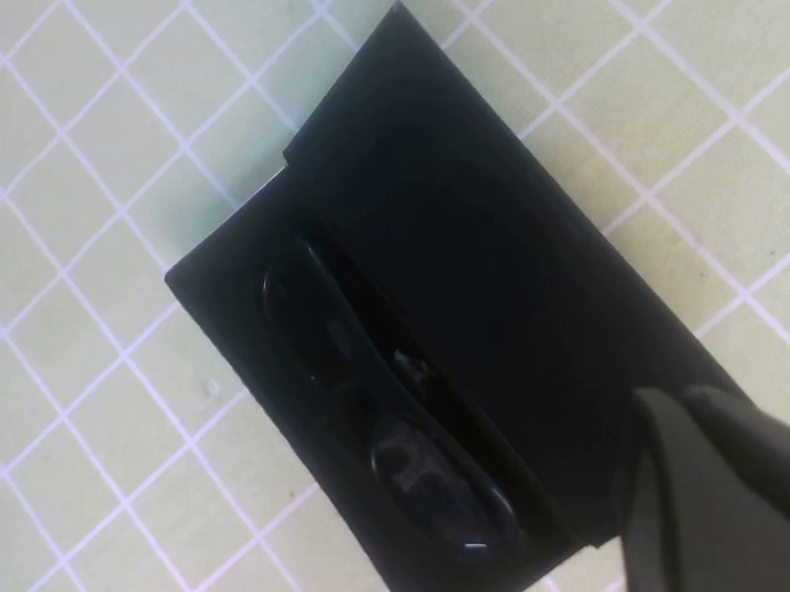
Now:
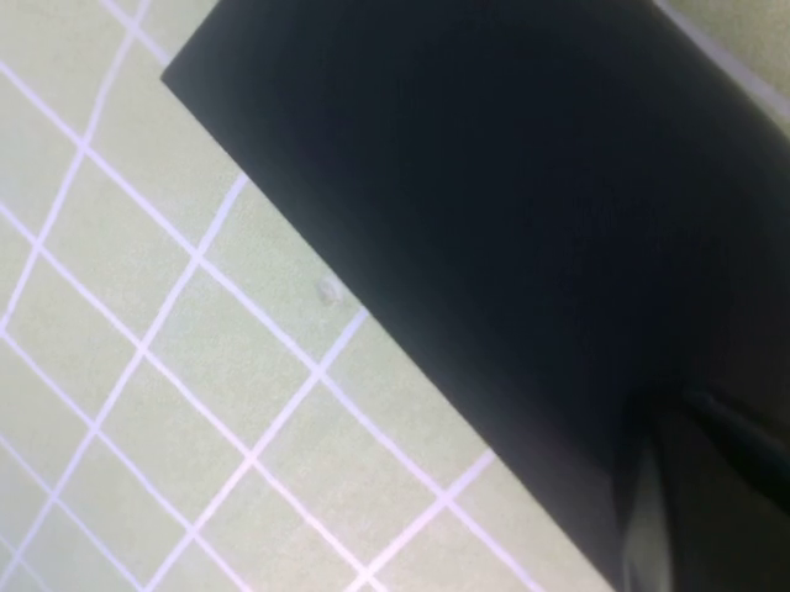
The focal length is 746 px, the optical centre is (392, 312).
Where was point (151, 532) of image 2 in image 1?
[26, 561]
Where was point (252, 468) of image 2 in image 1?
[124, 511]
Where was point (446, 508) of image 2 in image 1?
[258, 544]
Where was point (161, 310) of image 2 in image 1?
[86, 389]
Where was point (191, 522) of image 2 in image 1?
[64, 553]
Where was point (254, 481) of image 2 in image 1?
[123, 522]
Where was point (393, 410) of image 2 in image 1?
[236, 472]
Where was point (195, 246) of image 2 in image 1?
[124, 347]
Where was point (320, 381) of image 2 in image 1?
[190, 449]
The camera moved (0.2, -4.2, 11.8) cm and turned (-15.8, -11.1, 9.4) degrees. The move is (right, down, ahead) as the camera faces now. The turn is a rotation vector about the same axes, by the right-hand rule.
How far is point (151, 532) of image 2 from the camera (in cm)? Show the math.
Same point in image 1: (26, 561)
Lens distortion: small
Without the rotation = (26, 561) rotated by (15.8, 11.1, -9.4) degrees = (230, 376)
Shift in y = 376 - 532 = -156 px
Pixels from centre = 376 - 312 = 64 px
Depth = (focal length * move down - pixels from centre * move ahead) / shift = (746 * (-4.2) - 64 * 11.8) / (-156) = (-3133.2 - 755.2) / (-156) = -3888.4 / (-156) = 24.9 cm
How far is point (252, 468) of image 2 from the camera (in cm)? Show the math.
Same point in image 1: (124, 511)
Lens distortion: small
Without the rotation = (124, 511) rotated by (15.8, 11.1, -9.4) degrees = (302, 323)
Shift in y = 323 - 468 = -145 px
Pixels from centre = 323 - 312 = 11 px
Depth = (focal length * move down - pixels from centre * move ahead) / shift = (746 * (-4.2) - 11 * 11.8) / (-145) = (-3133.2 - 129.8) / (-145) = -3263 / (-145) = 22.5 cm
